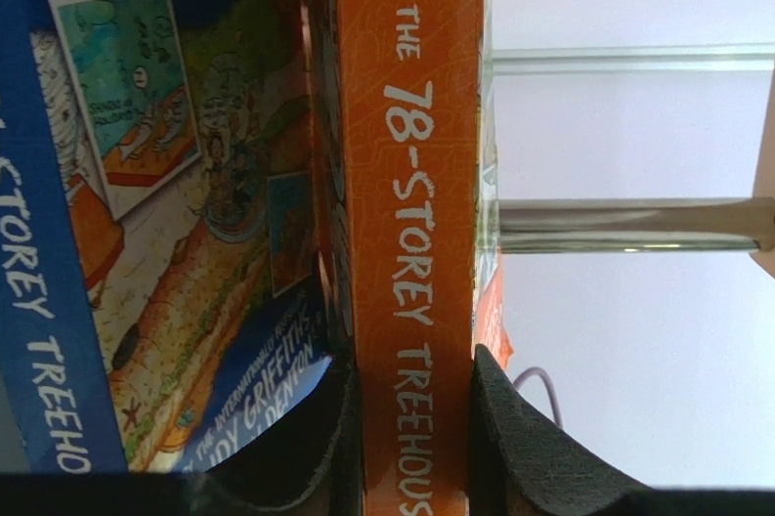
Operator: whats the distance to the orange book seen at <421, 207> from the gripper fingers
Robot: about 53 millimetres
